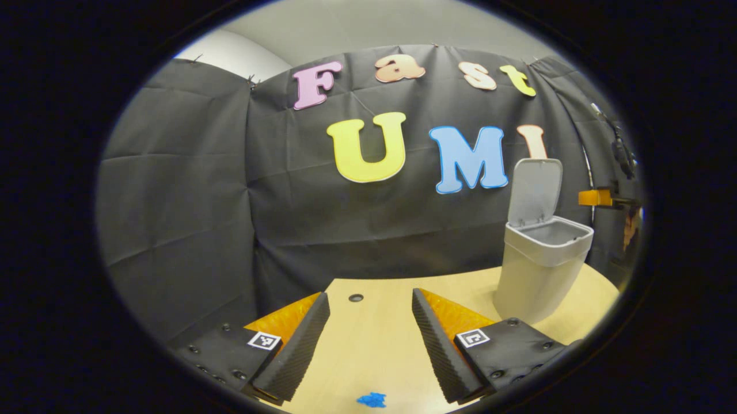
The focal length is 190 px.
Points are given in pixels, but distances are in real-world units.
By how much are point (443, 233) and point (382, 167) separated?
392 mm

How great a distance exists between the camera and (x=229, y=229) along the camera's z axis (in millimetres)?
720

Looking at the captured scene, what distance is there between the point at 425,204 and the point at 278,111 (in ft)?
2.95

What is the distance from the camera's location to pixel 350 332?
1.409ft

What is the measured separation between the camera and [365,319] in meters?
0.49

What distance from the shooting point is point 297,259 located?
81.0 cm

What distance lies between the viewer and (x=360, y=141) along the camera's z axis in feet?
2.31

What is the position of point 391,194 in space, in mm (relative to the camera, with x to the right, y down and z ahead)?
(101, -82, 716)

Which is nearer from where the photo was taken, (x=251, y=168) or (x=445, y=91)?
(x=445, y=91)

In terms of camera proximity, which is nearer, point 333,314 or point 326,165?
point 333,314

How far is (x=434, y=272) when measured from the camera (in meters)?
0.73

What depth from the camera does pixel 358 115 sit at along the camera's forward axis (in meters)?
0.69

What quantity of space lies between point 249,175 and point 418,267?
96.4cm

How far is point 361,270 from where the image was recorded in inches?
30.38

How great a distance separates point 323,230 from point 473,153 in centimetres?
72.5

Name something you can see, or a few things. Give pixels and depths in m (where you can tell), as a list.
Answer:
- wooden table (374, 351): 0.338 m
- grey desktop bin (538, 270)

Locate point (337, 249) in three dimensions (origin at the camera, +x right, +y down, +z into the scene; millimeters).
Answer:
(-124, 179, 775)
